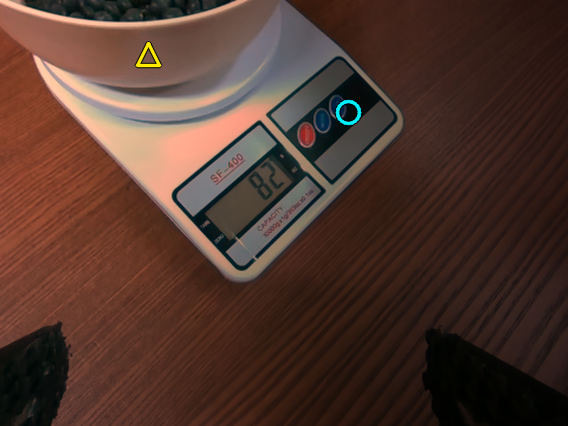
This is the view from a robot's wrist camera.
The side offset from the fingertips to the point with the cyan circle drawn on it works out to 58 millimetres to the right.
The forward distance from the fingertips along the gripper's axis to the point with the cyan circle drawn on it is 167 millimetres.
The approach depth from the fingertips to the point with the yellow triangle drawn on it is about 90 millimetres.
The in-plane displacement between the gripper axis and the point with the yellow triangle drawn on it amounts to 40 millimetres to the left and 63 millimetres up.
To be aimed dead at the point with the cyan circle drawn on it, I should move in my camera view up.
